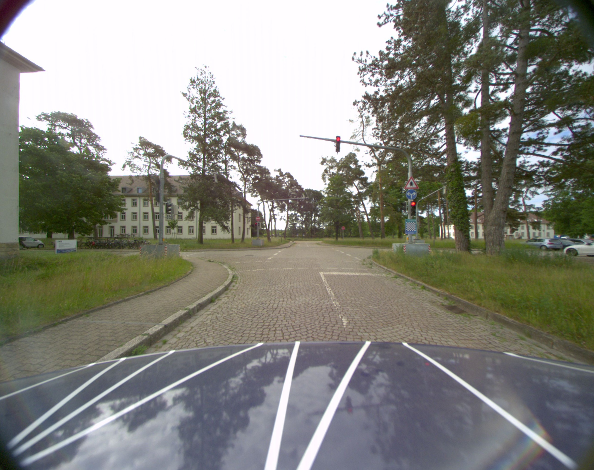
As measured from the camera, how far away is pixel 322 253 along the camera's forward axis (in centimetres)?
1923

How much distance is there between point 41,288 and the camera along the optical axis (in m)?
5.30

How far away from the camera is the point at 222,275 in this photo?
9.07m

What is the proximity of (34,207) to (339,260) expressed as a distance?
31090 millimetres

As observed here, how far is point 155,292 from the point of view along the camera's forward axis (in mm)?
5755

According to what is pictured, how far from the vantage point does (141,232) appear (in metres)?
53.2

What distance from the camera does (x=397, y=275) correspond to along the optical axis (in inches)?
338

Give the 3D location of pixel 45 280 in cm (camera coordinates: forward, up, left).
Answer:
(623, -128, 756)

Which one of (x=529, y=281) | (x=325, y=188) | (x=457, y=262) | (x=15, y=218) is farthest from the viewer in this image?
(x=325, y=188)

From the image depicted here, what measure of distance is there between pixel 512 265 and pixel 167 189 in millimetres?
51865

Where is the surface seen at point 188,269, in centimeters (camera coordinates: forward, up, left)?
(974, -151, 511)

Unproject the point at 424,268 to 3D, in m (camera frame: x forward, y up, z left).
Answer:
(7.99, -1.18, -4.85)

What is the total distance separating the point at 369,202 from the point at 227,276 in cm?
2957

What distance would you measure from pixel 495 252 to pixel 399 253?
17.3 ft

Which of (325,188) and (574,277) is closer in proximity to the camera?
(574,277)

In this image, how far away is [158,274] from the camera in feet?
22.7

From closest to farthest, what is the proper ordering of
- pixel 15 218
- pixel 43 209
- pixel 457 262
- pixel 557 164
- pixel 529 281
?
pixel 529 281 < pixel 457 262 < pixel 557 164 < pixel 15 218 < pixel 43 209

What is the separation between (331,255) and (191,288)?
13137mm

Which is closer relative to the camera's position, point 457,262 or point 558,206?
point 457,262

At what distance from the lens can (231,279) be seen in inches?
326

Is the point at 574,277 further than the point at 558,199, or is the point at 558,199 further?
the point at 558,199

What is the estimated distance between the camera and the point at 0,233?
1186cm

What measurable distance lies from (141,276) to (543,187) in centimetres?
2008
